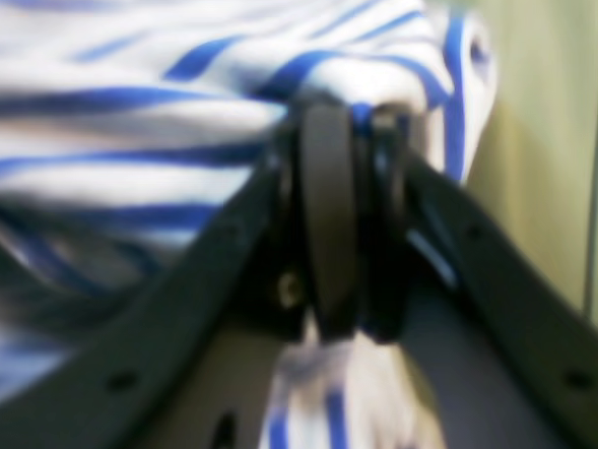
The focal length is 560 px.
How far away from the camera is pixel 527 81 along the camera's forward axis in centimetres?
20.6

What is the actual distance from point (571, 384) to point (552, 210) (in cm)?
15.1

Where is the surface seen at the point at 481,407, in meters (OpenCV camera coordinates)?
(0.024, 0.024, 0.072)

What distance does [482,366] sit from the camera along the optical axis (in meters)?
0.069

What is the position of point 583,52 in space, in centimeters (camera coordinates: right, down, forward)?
(11.3, -6.8, 20.7)

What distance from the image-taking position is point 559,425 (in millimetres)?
52

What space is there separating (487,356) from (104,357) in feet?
0.145

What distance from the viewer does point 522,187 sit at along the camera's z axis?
19.5 centimetres

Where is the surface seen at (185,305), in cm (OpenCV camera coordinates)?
(-1.4, 1.0, 7.2)

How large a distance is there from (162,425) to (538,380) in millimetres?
38

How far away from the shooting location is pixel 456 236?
0.265 ft

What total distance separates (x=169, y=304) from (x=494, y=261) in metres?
0.044

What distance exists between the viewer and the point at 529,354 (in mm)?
60

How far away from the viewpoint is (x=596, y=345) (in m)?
0.060

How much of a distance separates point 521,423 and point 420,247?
0.033 metres

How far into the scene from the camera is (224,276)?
0.077m

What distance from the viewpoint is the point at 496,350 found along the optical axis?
63 millimetres
